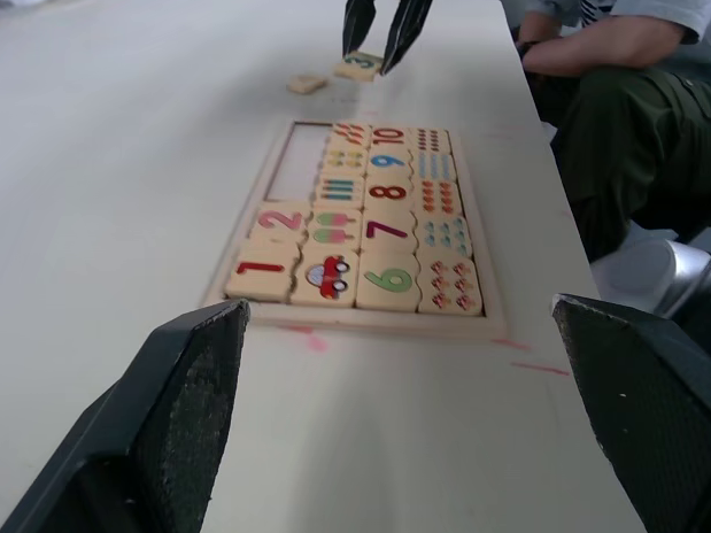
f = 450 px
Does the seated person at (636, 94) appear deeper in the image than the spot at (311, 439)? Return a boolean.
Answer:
True
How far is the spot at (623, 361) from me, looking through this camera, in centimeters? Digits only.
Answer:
7.7
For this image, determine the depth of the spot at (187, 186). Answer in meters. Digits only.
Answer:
0.268
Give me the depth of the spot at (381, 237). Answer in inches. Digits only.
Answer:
9.2
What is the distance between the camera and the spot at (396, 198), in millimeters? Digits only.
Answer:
261
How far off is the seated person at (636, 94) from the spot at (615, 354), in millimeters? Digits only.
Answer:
849
